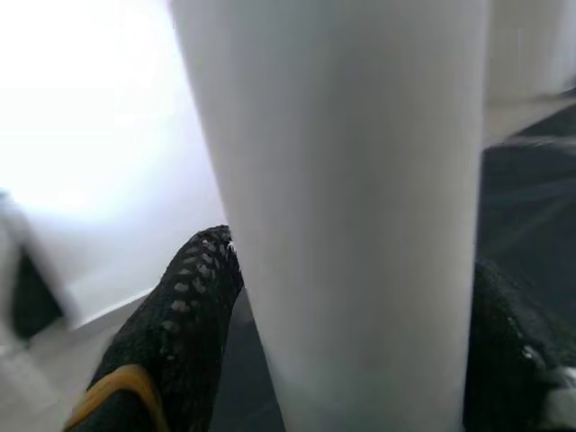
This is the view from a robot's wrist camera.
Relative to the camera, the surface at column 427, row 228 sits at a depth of 2.1 in.
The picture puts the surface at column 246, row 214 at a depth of 2.2 in.
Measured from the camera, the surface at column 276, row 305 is 2.2 in away.
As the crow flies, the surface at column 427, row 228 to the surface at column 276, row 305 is 1.0 in.
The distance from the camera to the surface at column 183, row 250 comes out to 3.1 in.
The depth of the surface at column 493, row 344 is 2.4 in.
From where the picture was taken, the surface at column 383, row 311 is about 2.1 in away.
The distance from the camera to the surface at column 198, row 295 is 2.6 in.
